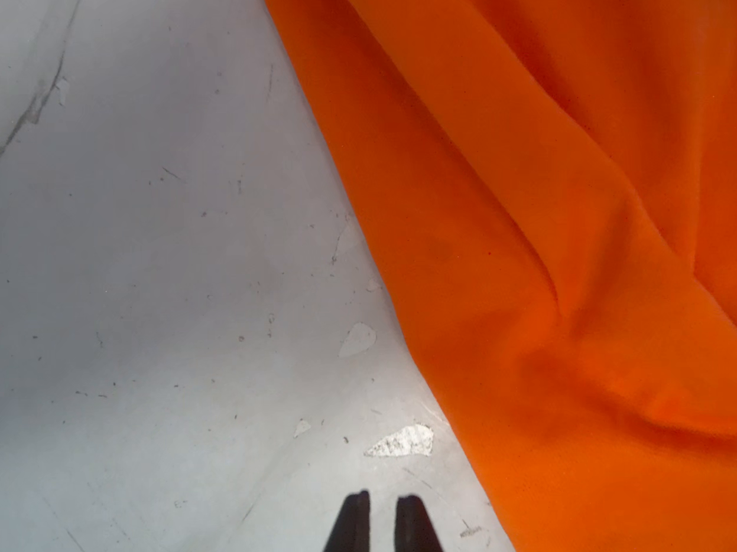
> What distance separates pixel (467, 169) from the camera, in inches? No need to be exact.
about 6 inches
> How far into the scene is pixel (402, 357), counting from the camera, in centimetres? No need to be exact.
about 16 centimetres
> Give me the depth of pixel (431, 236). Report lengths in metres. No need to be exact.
about 0.15 metres
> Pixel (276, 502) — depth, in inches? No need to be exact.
about 7 inches
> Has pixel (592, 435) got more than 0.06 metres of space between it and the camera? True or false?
true
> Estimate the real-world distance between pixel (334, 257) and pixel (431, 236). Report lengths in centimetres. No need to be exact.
about 4 centimetres
